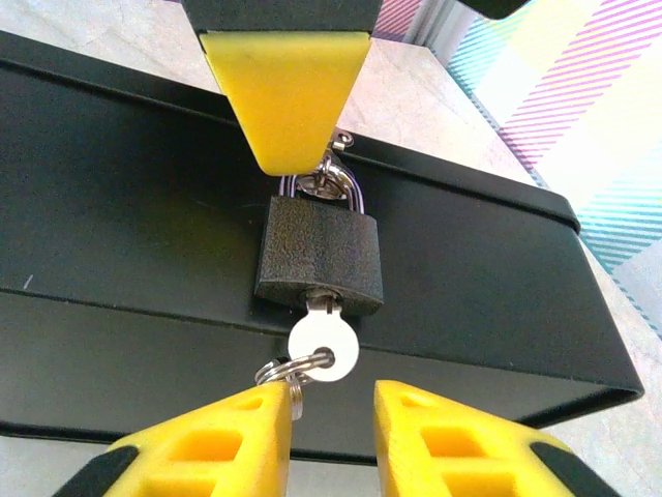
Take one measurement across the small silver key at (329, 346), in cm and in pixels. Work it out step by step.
True size ≈ 1.6 cm
Opposite edges: (304, 318), (350, 370)
Size in the image = √((350 − 304)² + (370 − 318)²) = 69 px
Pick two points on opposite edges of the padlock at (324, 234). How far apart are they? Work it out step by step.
True size ≈ 3.1 cm
Opposite edges: (264, 225), (378, 243)
Size in the image = √((378 − 264)² + (243 − 225)²) = 115 px
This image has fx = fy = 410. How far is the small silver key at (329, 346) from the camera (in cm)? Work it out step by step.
Distance = focal length × true size ÷ size in the image = 410 × 1.6 ÷ 69 = 9.5 cm
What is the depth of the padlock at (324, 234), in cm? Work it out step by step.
Distance = focal length × true size ÷ size in the image = 410 × 3.1 ÷ 115 = 11.1 cm
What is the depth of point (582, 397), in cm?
14.4
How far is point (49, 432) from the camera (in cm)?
21.3
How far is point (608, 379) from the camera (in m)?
0.134
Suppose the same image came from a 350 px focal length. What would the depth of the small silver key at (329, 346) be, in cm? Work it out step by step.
Distance = focal length × true size ÷ size in the image = 350 × 1.6 ÷ 69 = 8.1 cm
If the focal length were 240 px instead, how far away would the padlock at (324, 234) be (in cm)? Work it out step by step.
Distance = focal length × true size ÷ size in the image = 240 × 3.1 ÷ 115 = 6.5 cm
